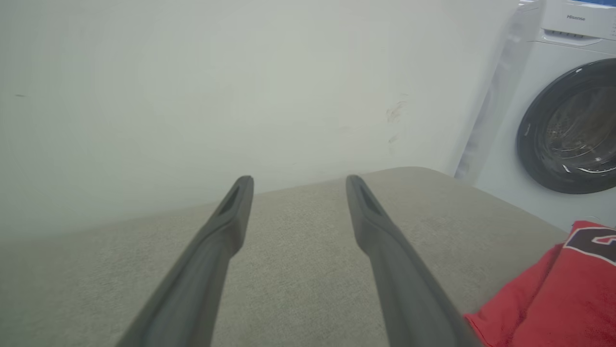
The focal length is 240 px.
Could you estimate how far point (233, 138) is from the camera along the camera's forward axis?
20.63 inches

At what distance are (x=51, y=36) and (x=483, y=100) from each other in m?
1.22

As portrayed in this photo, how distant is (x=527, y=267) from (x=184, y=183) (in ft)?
1.99

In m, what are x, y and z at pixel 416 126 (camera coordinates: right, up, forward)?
(0.372, 0.129, 0.807)

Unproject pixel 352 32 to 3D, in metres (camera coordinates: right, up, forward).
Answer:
(0.111, 0.321, 0.573)

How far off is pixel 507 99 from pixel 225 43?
36.83 inches

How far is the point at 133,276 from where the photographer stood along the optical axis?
24.6cm

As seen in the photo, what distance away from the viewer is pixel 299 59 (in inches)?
21.05

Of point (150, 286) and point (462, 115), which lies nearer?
point (150, 286)

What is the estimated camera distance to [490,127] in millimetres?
879

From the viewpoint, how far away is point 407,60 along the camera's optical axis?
27.02 inches

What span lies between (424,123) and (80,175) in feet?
3.05

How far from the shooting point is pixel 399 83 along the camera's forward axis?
0.70 meters

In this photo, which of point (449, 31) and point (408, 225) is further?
point (449, 31)

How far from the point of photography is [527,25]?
73.7cm

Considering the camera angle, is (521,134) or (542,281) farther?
(521,134)

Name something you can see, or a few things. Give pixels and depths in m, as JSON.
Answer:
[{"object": "white washing machine", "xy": [568, 120], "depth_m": 0.768}, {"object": "garment", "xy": [553, 299], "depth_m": 0.203}]

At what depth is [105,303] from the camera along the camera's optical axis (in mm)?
214
